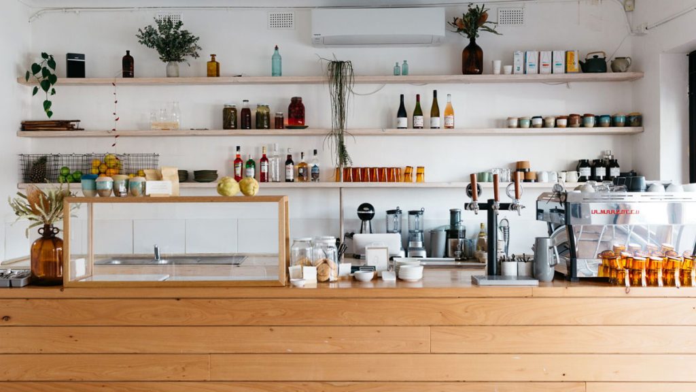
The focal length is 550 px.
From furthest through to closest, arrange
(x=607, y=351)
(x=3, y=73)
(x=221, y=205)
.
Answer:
(x=3, y=73), (x=221, y=205), (x=607, y=351)

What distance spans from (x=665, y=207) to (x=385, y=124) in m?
2.38

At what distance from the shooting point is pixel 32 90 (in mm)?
4438

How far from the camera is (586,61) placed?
4258mm

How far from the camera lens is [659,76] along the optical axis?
13.0 feet

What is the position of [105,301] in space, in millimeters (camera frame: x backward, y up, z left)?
(-2406, -464, 1067)

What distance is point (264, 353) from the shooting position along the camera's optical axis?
7.84ft

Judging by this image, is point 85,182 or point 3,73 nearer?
point 85,182

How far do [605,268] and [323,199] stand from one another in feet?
8.10

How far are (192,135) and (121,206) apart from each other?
5.54 feet

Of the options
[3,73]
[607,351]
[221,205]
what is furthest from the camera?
[3,73]

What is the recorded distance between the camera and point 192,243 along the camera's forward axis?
262 centimetres

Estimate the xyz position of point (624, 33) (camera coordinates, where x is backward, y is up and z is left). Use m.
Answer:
(-4.35, 1.29, -2.19)

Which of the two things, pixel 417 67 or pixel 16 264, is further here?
pixel 417 67

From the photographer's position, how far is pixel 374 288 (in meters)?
2.39

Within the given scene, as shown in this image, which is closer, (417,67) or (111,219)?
(111,219)

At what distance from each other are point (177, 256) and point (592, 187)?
2052 millimetres

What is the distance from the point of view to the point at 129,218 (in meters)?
2.72

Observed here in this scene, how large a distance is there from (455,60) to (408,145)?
0.79 m

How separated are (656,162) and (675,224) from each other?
173 centimetres

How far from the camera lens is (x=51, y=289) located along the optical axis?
242 cm

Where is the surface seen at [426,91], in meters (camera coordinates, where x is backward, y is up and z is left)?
(-4.43, 0.84, -0.63)

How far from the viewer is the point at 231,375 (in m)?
2.39
